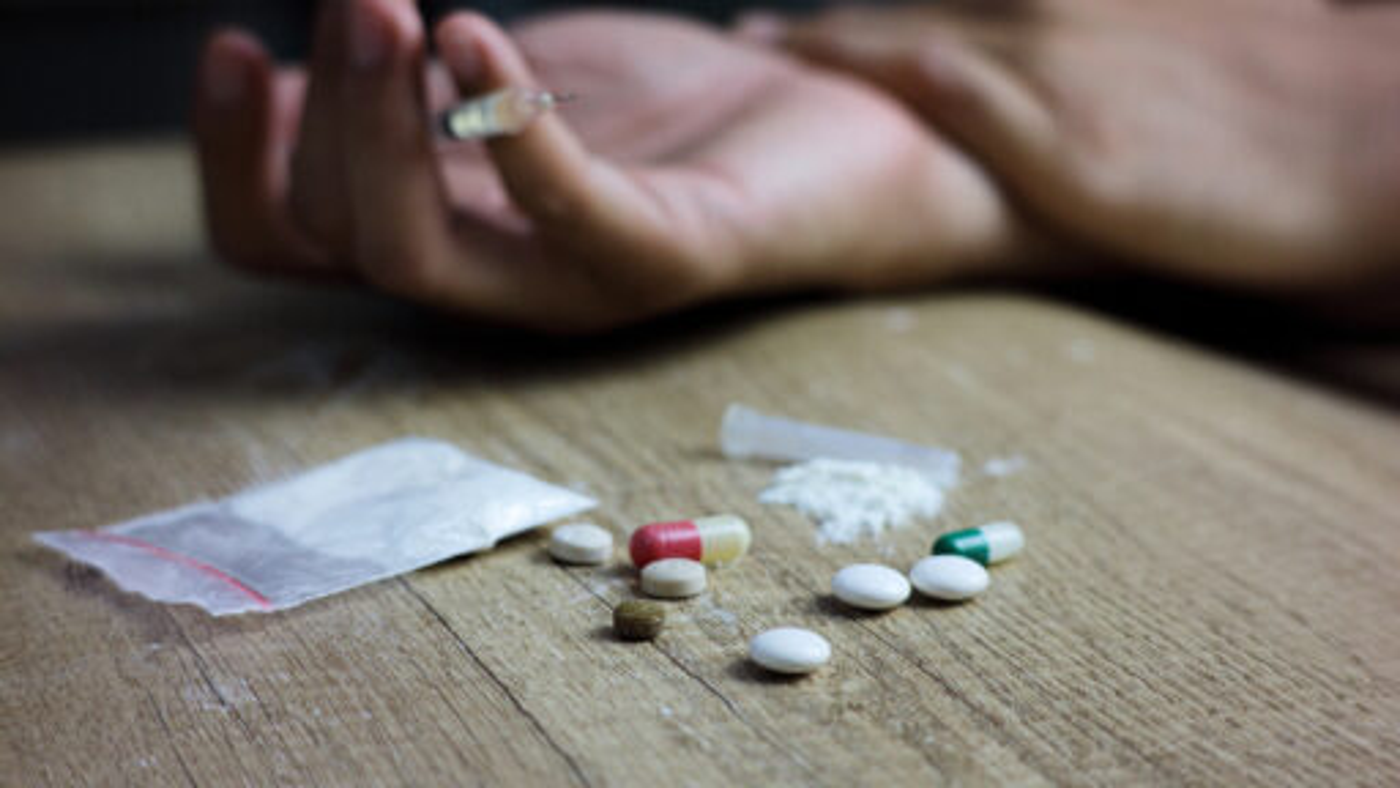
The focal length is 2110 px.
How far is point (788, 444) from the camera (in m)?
0.409
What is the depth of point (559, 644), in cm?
33.4
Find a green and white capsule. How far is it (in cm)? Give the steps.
Location: (983, 543)
Endpoints: (933, 548), (1024, 540)
Size in the image = √((1024 − 933)² + (548 − 540)²) = 91 px
Real size ≈ 1.5 cm
Depth = focal length × real size / size in the image = 2110 × 1.5 / 91 = 34.8 cm
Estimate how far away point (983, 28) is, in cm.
52.9
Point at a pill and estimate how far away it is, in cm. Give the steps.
Location: (690, 540)
Endpoints: (627, 545), (750, 537)
Size in the image = √((750 − 627)² + (545 − 537)²) = 123 px
Real size ≈ 2.1 cm
Depth = focal length × real size / size in the image = 2110 × 2.1 / 123 = 36.0 cm
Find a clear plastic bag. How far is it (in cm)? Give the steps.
Location: (321, 526)
Endpoints: (42, 543), (589, 499)
Size in the image = √((589 − 42)² + (543 − 499)²) = 549 px
Real size ≈ 9.5 cm
Depth = focal length × real size / size in the image = 2110 × 9.5 / 549 = 36.5 cm
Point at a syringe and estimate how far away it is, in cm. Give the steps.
Location: (499, 113)
Endpoints: (441, 127), (572, 97)
Size in the image = √((572 − 441)² + (127 − 97)²) = 134 px
Real size ≈ 2.6 cm
Depth = focal length × real size / size in the image = 2110 × 2.6 / 134 = 40.9 cm
